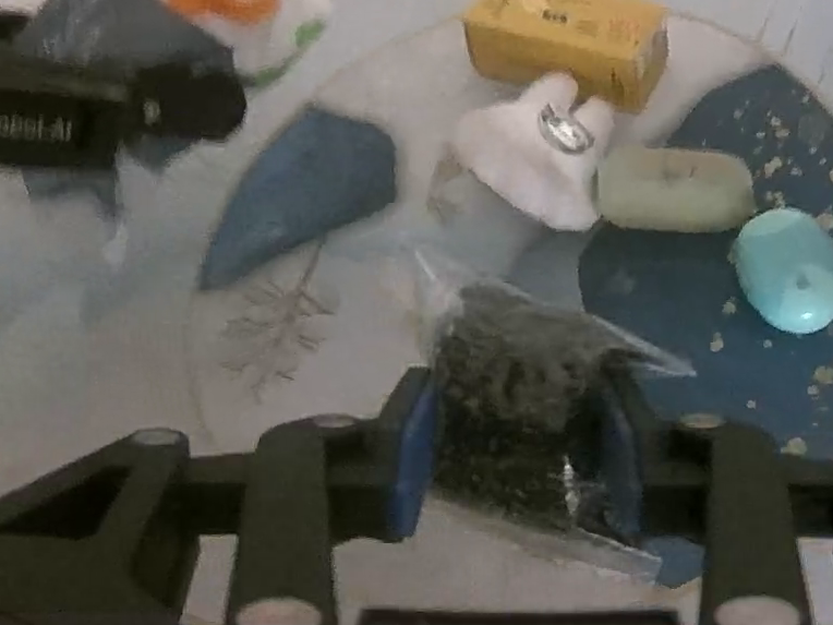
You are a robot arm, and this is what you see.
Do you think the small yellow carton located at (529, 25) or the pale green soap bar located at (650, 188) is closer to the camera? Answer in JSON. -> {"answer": "pale green soap bar"}
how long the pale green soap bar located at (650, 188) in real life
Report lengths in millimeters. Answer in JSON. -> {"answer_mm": 50}
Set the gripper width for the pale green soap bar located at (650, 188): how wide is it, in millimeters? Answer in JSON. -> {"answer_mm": 27}
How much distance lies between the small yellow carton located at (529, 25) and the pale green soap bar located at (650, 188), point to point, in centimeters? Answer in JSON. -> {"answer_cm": 8.1}
